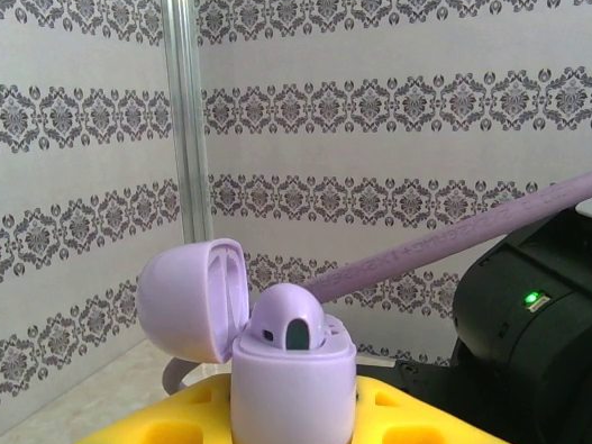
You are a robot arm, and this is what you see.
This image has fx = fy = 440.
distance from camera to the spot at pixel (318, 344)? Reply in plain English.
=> It's 6.8 centimetres away.
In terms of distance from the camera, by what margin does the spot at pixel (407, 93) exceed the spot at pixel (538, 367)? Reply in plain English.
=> Around 46.4 centimetres deeper.
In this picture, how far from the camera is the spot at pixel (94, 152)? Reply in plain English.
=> Estimated at 57.6 centimetres.
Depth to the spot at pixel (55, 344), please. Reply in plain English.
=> Close to 53.2 centimetres.
